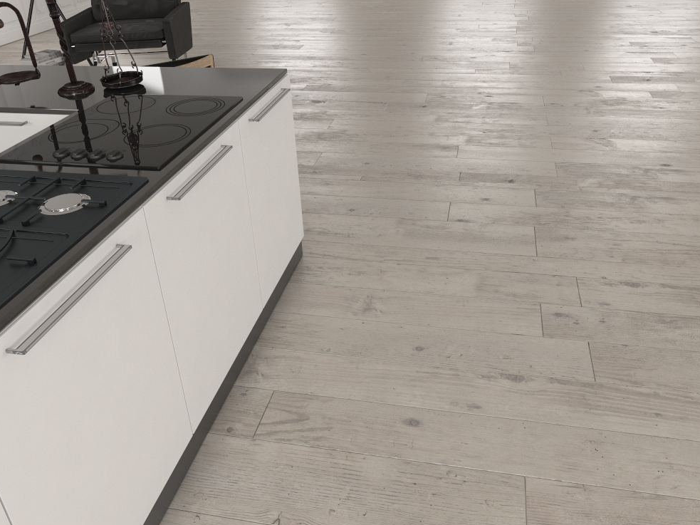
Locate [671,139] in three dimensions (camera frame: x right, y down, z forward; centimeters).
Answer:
(207, -79, 398)

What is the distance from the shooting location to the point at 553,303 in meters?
2.57

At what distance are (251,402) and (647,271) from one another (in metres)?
1.77

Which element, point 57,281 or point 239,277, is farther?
point 239,277

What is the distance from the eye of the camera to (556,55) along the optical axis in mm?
5923

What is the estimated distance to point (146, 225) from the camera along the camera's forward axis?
155 cm

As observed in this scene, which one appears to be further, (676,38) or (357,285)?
(676,38)

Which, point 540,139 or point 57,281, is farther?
point 540,139

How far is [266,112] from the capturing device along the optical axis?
2199mm

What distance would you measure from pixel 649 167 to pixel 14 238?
3.39m

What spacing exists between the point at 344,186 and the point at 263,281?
52.0 inches

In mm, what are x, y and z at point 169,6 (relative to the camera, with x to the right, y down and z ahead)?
(-1722, -2437, 5844)

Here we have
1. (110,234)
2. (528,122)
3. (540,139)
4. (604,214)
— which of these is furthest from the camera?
(528,122)

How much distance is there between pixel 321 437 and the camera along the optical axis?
6.68ft

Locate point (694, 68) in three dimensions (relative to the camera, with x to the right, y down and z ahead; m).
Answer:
(3.00, -1.68, 5.33)

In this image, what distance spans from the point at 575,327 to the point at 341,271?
3.31 ft

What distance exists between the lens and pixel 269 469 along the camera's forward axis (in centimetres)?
194

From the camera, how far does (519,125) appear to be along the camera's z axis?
432 centimetres

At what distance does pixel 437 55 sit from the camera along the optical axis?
609cm

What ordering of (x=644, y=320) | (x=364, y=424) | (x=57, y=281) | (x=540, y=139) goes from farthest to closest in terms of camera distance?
(x=540, y=139), (x=644, y=320), (x=364, y=424), (x=57, y=281)

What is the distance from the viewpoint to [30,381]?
1202mm

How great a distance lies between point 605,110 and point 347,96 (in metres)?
1.99

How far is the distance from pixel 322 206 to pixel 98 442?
6.92 feet
